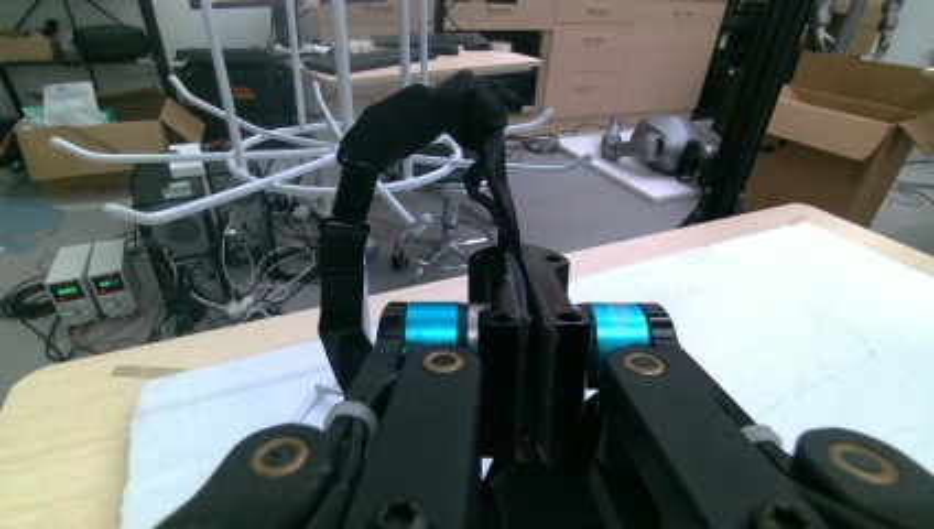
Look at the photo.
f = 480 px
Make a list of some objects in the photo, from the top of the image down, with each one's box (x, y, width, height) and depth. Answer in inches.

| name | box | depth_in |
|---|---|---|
| wooden drawer cabinet | [619, 0, 106, 115] | 126.0 |
| wooden drawer cabinet | [549, 24, 83, 49] | 113.5 |
| black suitcase | [73, 24, 77, 38] | 81.8 |
| wooden desk | [306, 51, 236, 37] | 61.8 |
| cardboard box | [745, 53, 189, 172] | 67.1 |
| wooden drawer cabinet | [544, 73, 79, 46] | 119.8 |
| cardboard box | [15, 88, 190, 99] | 75.7 |
| white foam board | [560, 132, 140, 73] | 98.5 |
| office chair | [392, 170, 104, 110] | 69.7 |
| wooden desk | [0, 205, 934, 324] | 13.3 |
| power supply unit | [88, 238, 53, 79] | 51.8 |
| power supply unit | [44, 242, 55, 84] | 50.1 |

